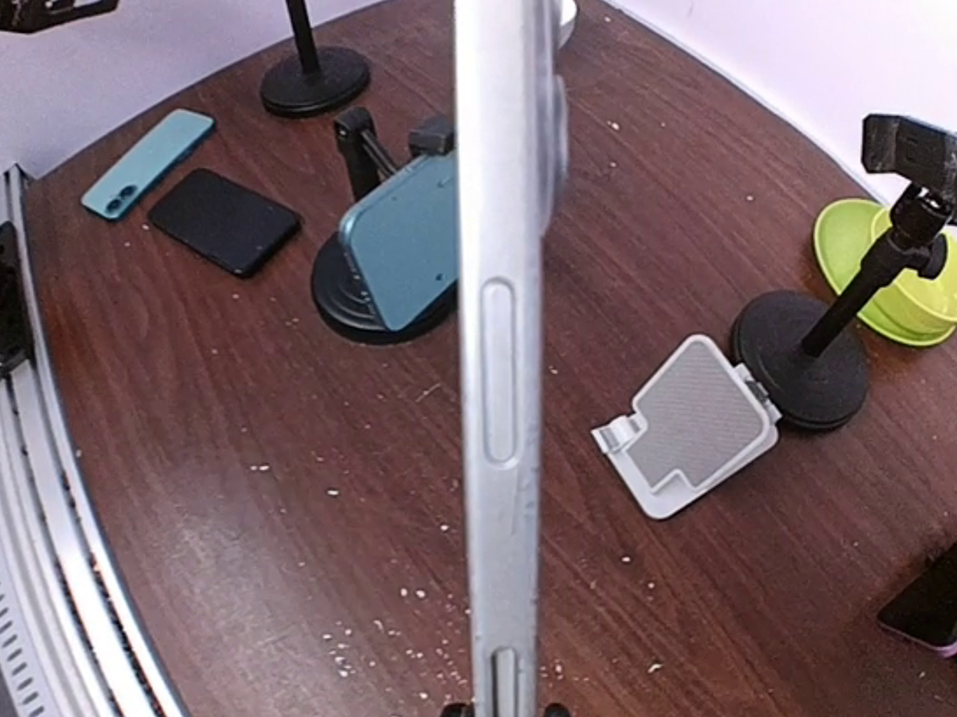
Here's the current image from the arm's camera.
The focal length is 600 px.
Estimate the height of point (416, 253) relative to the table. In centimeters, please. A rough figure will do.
13

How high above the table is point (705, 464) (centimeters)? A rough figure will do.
6

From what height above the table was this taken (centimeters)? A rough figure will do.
35

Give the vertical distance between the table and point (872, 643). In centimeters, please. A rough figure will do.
0

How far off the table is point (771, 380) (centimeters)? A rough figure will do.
2

